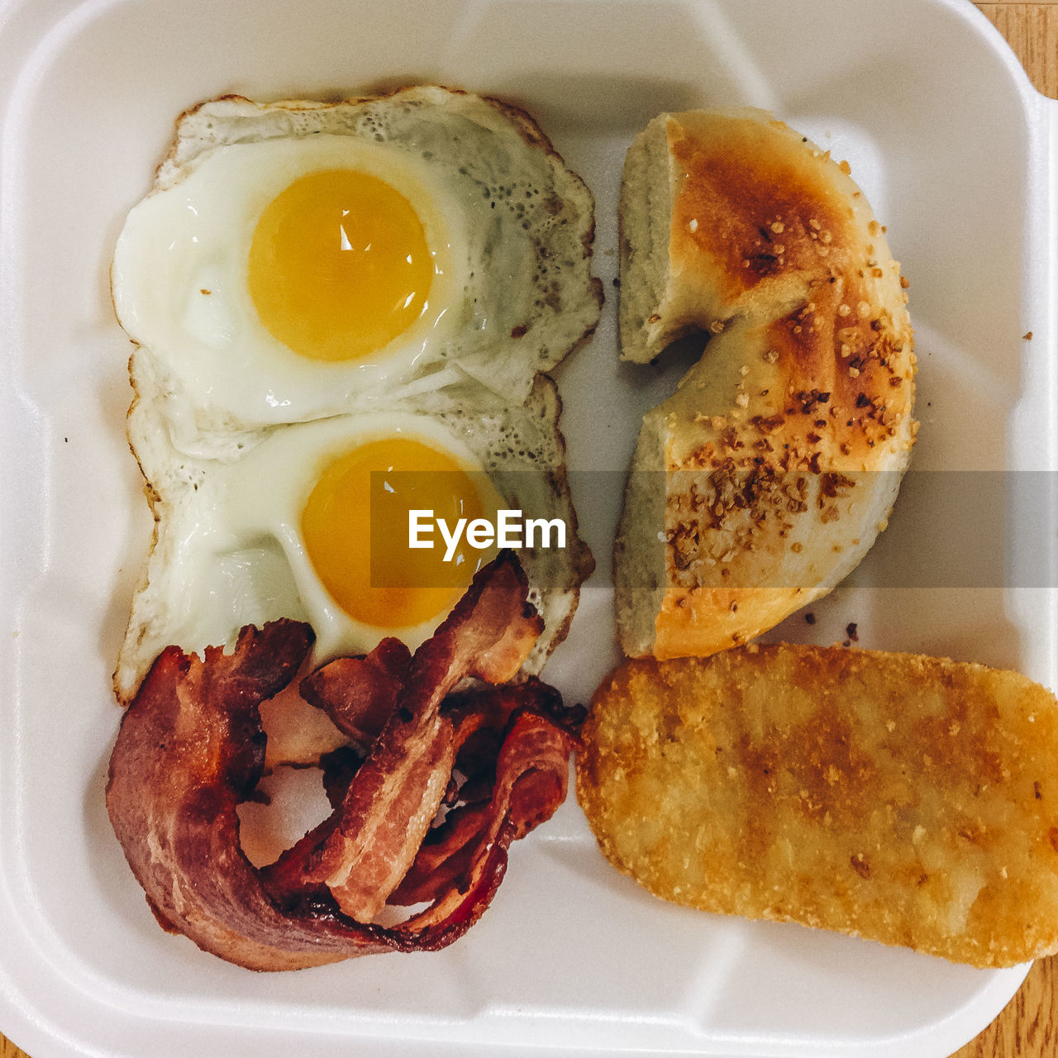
How wide does the egg yolk at pixel (339, 264) measure in centimetres?
Answer: 3.9
How wide does the bagel crust measure in centimetres?
Answer: 5.9
What's the biggest dimension of the fried egg at pixel (348, 261) in centimetres?
Answer: 10.5
The length of the bagel crust is what in centimetres?
Answer: 10.8
How far does the egg yolk at pixel (339, 264) lie from the point of view of this shot in centimetres?
Answer: 22.8
How far is the bagel crust at pixel (759, 381) located from the egg yolk at pixel (339, 264) in centimetres?
Answer: 9.2
Camera-to-fried egg at pixel (348, 261) range in centimetres?
Answer: 22.8
